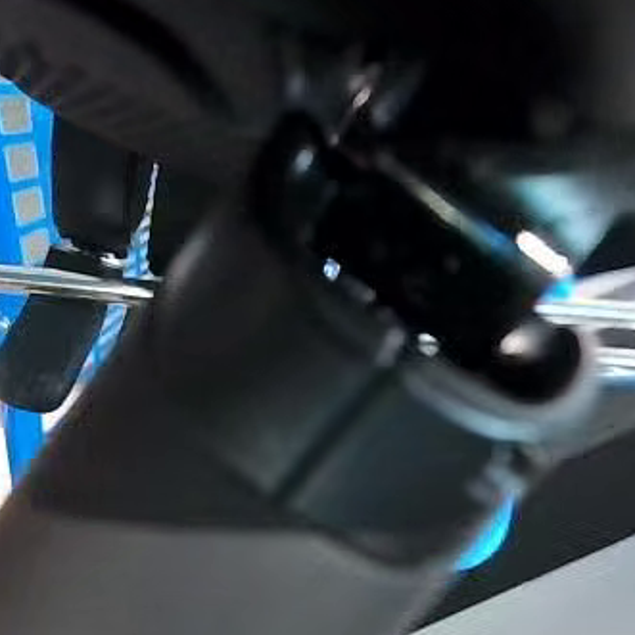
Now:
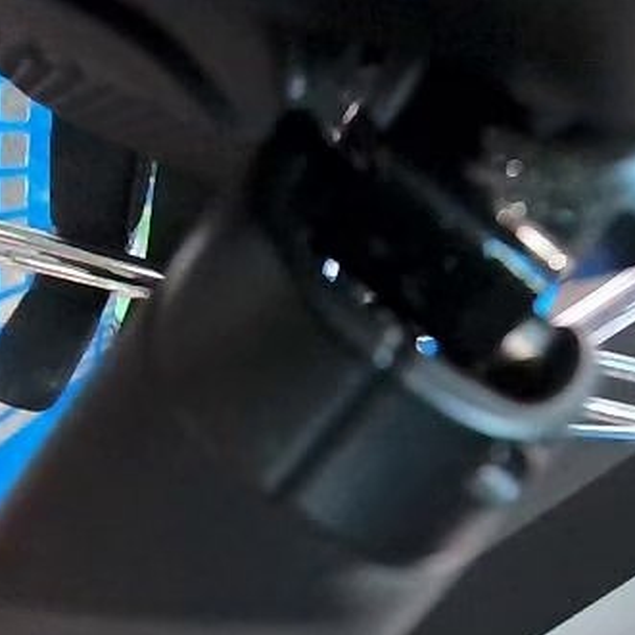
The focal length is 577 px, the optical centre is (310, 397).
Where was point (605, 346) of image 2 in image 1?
hidden
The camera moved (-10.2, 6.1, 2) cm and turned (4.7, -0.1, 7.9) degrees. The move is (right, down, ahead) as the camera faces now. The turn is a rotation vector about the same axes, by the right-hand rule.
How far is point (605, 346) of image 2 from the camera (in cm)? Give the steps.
Same point in image 1: hidden, so can't triangulate
Depth ≈ 45.6 cm
